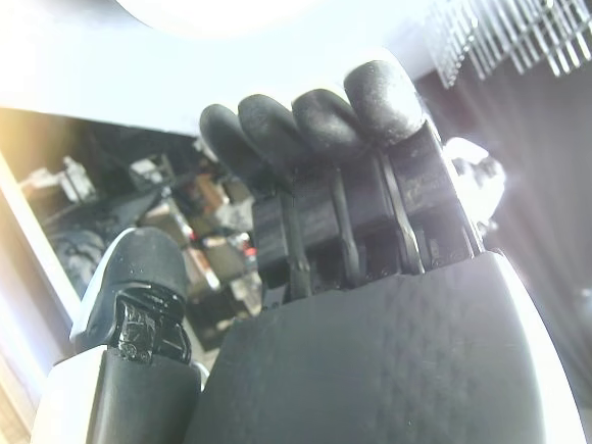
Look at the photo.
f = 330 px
Can you measure pixel (214, 50) to pixel (173, 47)? Measure in centimetres. Return JSON.
Answer: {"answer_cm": 4.9}
Can you measure pixel (183, 97) to pixel (12, 39)? Measure in centimetres. Return JSON.
Answer: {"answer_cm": 19.4}
Can you measure pixel (134, 38) to pixel (83, 91)? Measure in centimetres. Return JSON.
Answer: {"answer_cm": 7.6}
Give the range difference of pixel (183, 97) relative to pixel (134, 38). Measure in centimetres. Return JSON.
Answer: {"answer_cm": 13.2}
Is the distance from the camera to pixel (173, 47) smaller than the distance from the camera to pixel (12, 39)? Return JSON.
Answer: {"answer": false}
What depth would a depth sensor at the camera report for pixel (214, 50)? Measure in centimetres. Return JSON.
Answer: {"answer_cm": 35.3}
Report the depth value at pixel (69, 20). Measure in centimetres. Return JSON.
Answer: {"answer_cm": 23.7}
